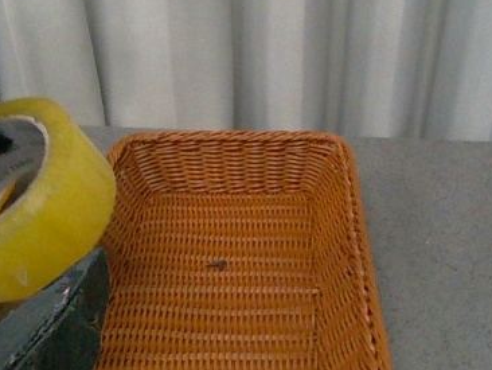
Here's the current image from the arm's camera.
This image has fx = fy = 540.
Input: By how much, and which way, is the brown basket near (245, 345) off to the side of the gripper?
(A) 3.1 centimetres right
(B) 3.1 centimetres left
Output: (B)
Input: you're the gripper. is the tape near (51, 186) less than 10 centimetres from your fingertips?
(A) Yes
(B) No
Output: (B)
Input: How far ahead of the fingertips, along the gripper's axis, is the brown basket?
(A) 11.6 centimetres
(B) 19.5 centimetres
(C) 6.8 centimetres
Output: (B)
